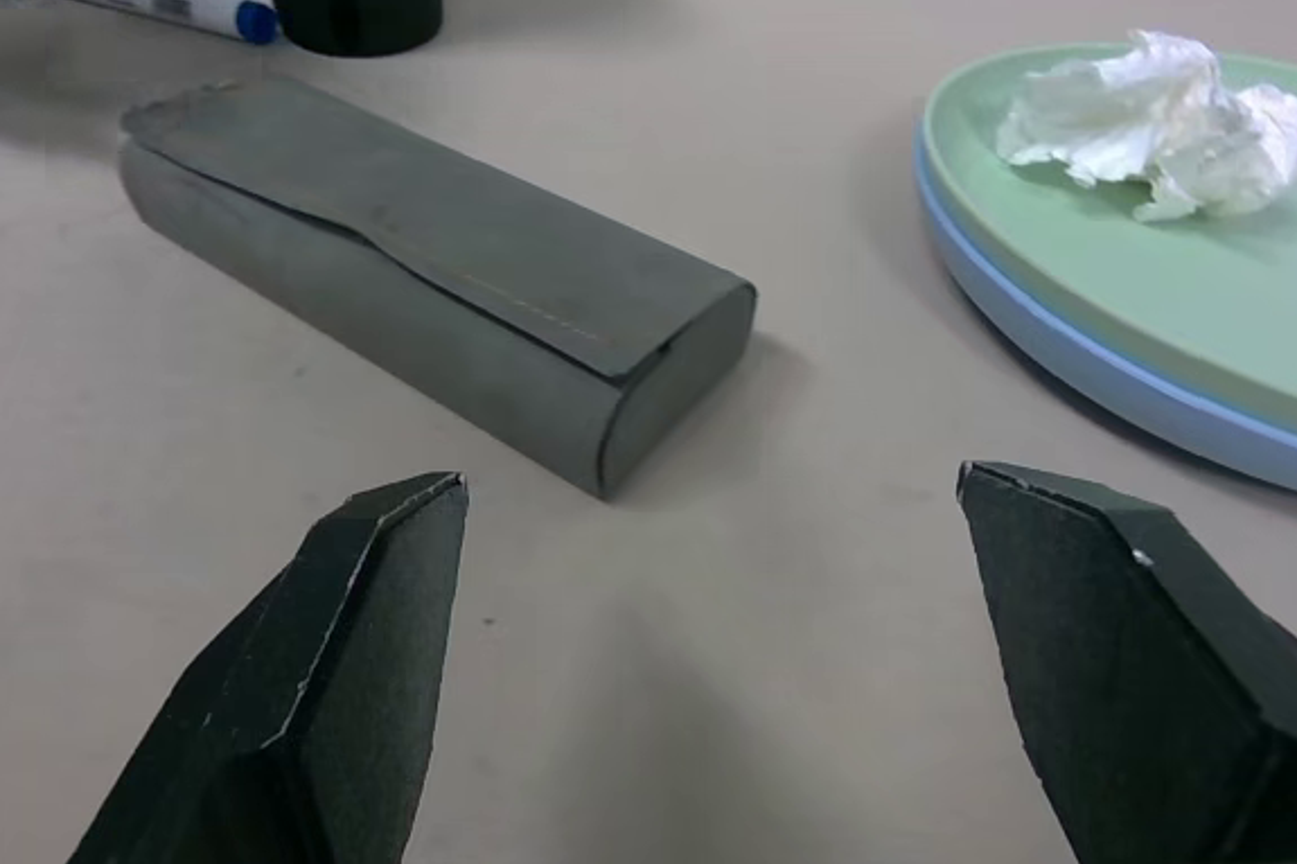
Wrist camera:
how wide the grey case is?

About 52 mm, judging by the image.

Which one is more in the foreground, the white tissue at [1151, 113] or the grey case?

Looks like the grey case.

